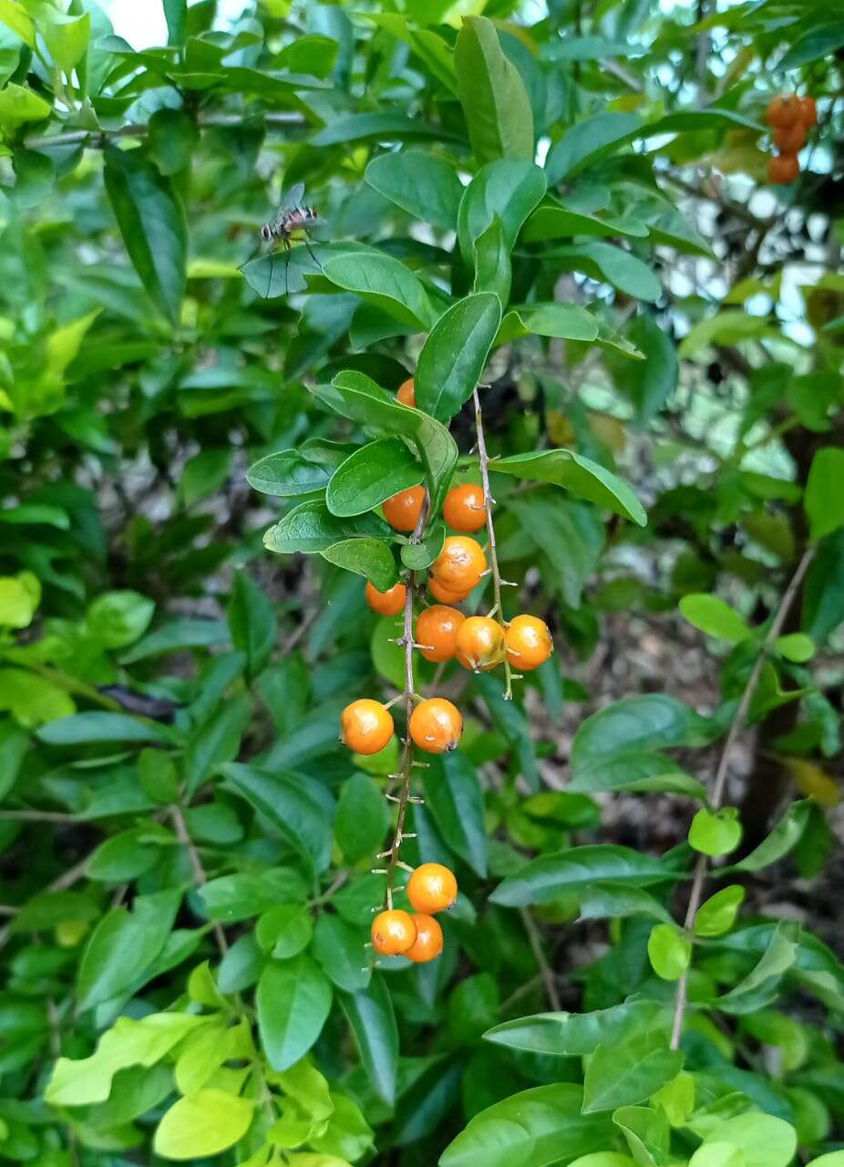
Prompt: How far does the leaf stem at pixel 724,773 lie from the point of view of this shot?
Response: roughly 297 millimetres

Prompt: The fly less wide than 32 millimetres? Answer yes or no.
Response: yes

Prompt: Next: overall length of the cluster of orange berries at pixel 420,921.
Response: roughly 18 millimetres

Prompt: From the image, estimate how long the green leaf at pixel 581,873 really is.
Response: roughly 38 millimetres

